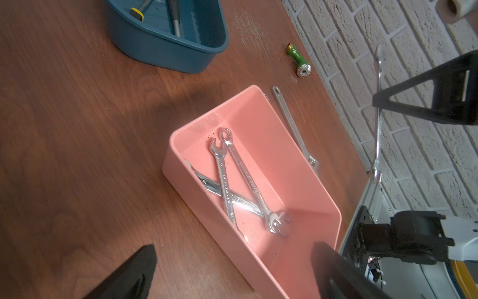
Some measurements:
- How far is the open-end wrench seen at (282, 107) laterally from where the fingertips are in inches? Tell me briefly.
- About 4.3 inches to the right.
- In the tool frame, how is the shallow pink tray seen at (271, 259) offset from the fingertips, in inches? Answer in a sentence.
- You'd move 2.1 inches to the right, 6.6 inches down and 3.8 inches forward.
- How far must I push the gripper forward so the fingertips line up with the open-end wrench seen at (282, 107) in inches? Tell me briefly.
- Around 13.2 inches to go.
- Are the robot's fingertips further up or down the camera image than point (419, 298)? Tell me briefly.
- In the camera image, the robot's fingertips appear further up.
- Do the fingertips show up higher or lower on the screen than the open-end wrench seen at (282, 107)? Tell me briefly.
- The fingertips are lower in the image.
